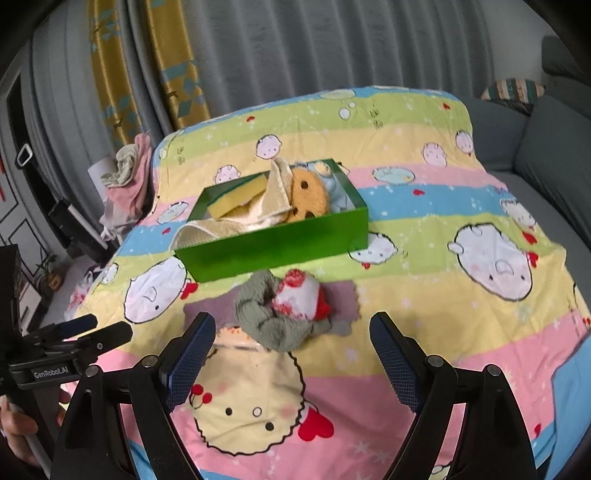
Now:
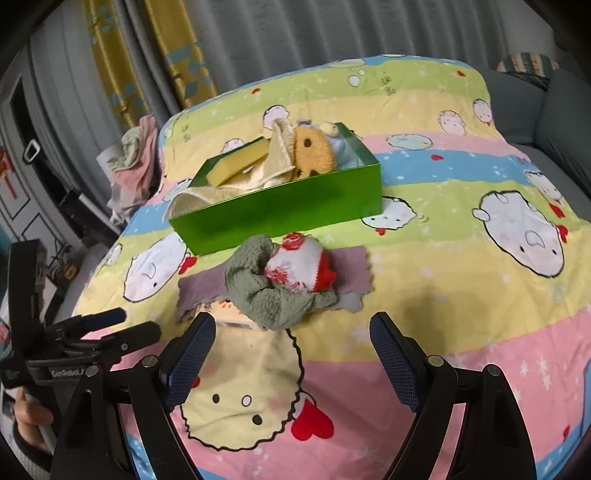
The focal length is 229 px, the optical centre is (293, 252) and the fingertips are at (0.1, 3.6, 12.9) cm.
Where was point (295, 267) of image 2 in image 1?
[298, 301]
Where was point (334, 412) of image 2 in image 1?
[333, 416]
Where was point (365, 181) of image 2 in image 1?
[354, 222]
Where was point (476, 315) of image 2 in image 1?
[447, 336]
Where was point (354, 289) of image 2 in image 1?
[344, 317]
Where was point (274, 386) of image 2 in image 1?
[281, 398]
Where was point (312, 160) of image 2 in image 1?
[308, 202]
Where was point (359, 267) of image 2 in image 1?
[348, 298]
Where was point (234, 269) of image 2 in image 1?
[243, 301]
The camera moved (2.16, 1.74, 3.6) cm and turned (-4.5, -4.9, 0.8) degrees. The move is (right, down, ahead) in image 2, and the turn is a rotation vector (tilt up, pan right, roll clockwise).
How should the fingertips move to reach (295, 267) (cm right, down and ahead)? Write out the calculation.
Same point in image 1: (298, 301)
Lens distortion: small
With the camera's turn undone = (298, 301) rotated by (4.5, 4.9, -0.8) degrees = (318, 282)
Parallax in x = 318 - 295 = 23 px
Pixels from centre = 318 - 293 = 25 px
Depth = (focal length * move right - pixels from centre * move ahead) / parallax = (229 * 2.16 - 25 * 3.6) / 23 = (494.64 - 90) / 23 = 404.64 / 23 = 17.6 cm
Right of the camera = (x - centre x) * depth / focal length = (295 - 293) * 17.6 / 229 = 0.2 cm
Down from the camera = (y - centre y) * depth / focal length = (267 - 252) * 17.6 / 229 = 1.2 cm
From the fingertips = (right, down, depth) - fingertips = (0.2, 1.2, 17.6) - (0.1, 3.6, 12.9) = (0.1, -2.4, 4.7) cm
If I closed now, would that point be between the fingertips? no
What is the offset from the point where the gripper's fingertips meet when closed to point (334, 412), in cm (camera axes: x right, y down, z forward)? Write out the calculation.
Same point in image 1: (333, 416)
Lens distortion: too large to triangulate
Depth by eye ≈ 12.6 cm
Right of the camera ≈ 2.8 cm
Down from the camera ≈ 10.9 cm
From the fingertips = (right, down, depth) - fingertips = (2.8, 10.9, 12.6) - (0.1, 3.6, 12.9) = (2.7, 7.3, -0.3) cm
If I closed now, would that point be between the fingertips? no
